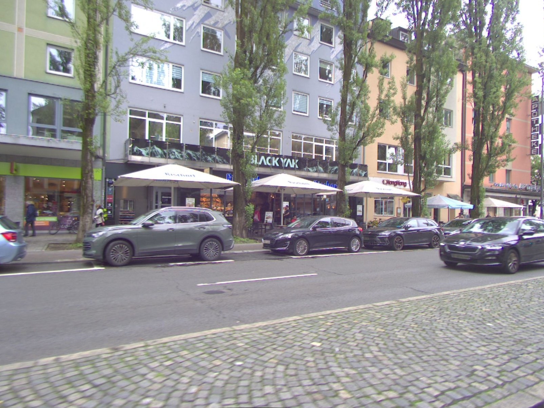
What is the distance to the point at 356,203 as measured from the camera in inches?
1130

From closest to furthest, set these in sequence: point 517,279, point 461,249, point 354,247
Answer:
point 517,279, point 461,249, point 354,247

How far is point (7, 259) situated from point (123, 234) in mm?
2676

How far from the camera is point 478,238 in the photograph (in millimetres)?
9603

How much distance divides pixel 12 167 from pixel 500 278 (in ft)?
65.1

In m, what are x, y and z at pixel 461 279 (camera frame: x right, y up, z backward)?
(4.15, -1.61, -7.55)

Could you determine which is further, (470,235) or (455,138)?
(455,138)

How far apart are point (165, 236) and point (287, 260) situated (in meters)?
3.71

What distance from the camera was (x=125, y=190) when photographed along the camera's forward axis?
70.8ft

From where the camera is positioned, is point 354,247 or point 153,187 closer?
point 354,247

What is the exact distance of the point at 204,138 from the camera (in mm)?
27067

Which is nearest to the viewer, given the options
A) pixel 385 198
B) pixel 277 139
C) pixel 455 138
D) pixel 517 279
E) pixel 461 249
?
pixel 517 279

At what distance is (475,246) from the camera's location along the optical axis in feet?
31.4

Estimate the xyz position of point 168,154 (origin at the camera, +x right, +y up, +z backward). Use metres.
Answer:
(-6.05, 2.78, -19.26)

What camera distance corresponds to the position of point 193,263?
9.49 m

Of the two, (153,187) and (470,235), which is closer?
(470,235)

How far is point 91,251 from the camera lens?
8754mm

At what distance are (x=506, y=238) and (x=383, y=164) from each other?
22459 millimetres

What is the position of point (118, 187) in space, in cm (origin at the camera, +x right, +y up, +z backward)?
(-998, 106, -2133)

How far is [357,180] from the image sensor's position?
76.4 feet

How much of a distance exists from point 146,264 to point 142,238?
0.76 meters

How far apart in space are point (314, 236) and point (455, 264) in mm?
4582

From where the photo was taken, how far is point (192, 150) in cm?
2002
